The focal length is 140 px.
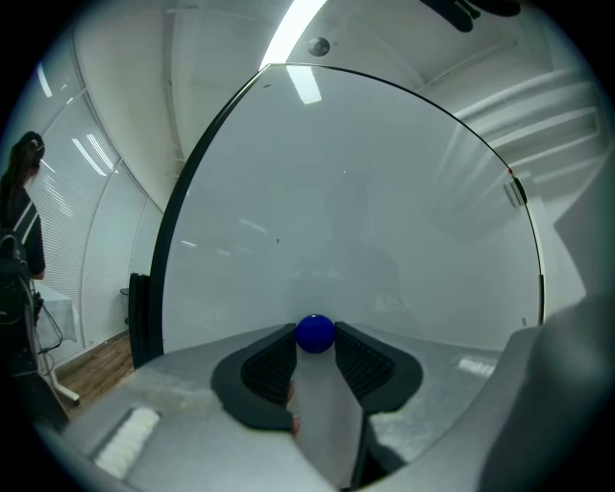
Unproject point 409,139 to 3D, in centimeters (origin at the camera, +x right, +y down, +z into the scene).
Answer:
(15.2, -16.7, 16.7)

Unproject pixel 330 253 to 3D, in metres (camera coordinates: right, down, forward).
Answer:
(0.014, 0.005, 0.111)

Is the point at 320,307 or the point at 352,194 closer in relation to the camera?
the point at 320,307

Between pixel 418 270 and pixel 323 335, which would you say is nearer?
pixel 323 335

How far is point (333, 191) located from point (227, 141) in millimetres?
133

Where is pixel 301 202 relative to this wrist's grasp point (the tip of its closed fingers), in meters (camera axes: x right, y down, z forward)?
(-0.016, -0.091, 0.008)

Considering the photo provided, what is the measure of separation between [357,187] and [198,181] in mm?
155

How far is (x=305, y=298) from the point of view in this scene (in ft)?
0.33

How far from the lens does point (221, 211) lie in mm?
108

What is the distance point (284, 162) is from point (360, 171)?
0.08m

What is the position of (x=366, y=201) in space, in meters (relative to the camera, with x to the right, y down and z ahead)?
(0.051, -0.043, 0.126)

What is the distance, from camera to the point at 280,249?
4.21 inches

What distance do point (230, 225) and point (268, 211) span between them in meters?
0.03

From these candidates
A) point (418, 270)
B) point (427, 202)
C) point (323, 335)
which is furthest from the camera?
point (427, 202)

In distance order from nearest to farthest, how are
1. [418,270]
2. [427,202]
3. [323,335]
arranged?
1. [323,335]
2. [418,270]
3. [427,202]

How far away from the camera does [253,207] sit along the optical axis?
112mm

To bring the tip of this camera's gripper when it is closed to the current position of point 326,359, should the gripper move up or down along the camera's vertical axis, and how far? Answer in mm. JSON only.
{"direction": "down", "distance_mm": 31}

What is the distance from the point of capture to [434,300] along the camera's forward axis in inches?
4.39

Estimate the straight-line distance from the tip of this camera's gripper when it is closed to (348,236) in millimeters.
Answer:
66

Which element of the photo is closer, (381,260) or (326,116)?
(381,260)

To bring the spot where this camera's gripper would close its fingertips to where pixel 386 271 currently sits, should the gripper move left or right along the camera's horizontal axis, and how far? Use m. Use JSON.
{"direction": "right", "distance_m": 0.055}

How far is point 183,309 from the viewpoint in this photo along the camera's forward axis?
0.283 feet

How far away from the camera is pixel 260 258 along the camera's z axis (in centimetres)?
10.4

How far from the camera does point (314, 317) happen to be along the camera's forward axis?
0.10 metres

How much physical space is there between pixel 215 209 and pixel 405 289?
0.18 meters

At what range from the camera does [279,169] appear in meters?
0.12
